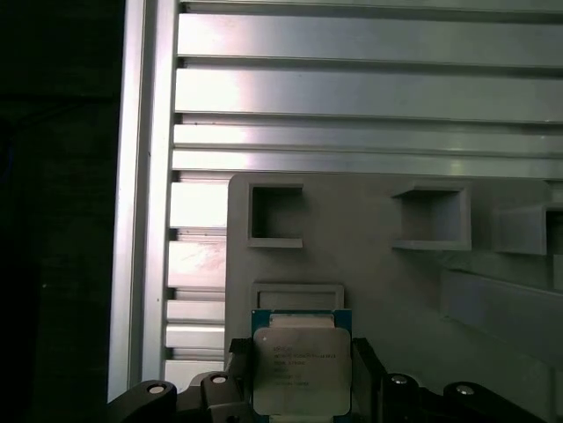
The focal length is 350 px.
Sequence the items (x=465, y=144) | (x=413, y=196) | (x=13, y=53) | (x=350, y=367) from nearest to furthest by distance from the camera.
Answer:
(x=350, y=367)
(x=413, y=196)
(x=465, y=144)
(x=13, y=53)

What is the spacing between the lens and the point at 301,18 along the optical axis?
0.244 metres

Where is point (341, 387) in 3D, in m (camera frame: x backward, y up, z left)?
(-0.149, -0.074, -0.027)

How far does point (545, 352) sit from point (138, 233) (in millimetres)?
231

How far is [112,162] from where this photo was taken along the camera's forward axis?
107.4 cm

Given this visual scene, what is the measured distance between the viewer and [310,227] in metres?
0.231

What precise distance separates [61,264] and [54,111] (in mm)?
478

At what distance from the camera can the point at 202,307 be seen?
23.6 centimetres

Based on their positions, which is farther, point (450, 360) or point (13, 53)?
point (13, 53)

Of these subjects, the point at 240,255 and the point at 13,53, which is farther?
the point at 13,53

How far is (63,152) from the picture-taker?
1.078 metres

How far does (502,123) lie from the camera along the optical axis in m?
0.241

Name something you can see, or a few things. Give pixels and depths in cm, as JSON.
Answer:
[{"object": "cpu", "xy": [298, 371], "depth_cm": 14.9}, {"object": "grey fixture block", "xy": [369, 256], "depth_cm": 23.0}]

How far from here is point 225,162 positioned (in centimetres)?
24.0

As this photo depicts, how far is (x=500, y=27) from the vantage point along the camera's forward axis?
243 millimetres

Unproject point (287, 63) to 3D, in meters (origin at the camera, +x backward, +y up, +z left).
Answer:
(-0.244, 0.106, -0.005)

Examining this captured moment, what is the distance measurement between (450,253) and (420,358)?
72mm

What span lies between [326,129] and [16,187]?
3.912ft
